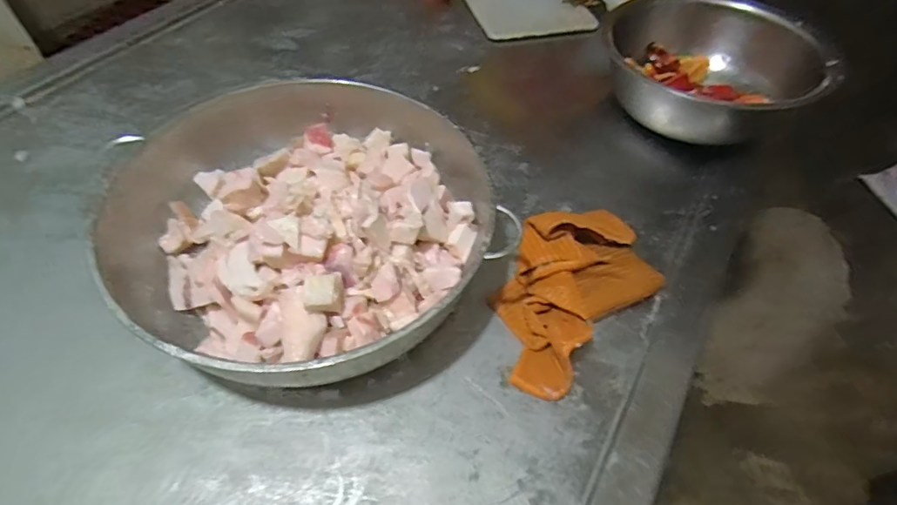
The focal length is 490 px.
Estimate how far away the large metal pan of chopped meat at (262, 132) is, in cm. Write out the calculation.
Edges: (95, 212), (506, 212)
Real size ≈ 46.7 cm
Size in the image = 506 − 95 = 411 px
Depth = focal length × real size / size in the image = 490 × 46.7 / 411 = 55.7 cm
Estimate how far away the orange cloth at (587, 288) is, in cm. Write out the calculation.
Edges: (636, 234), (510, 377)
Real size ≈ 22.6 cm
Size in the image = √((636 − 510)² + (377 − 234)²) = 191 px
Depth = focal length × real size / size in the image = 490 × 22.6 / 191 = 58.0 cm
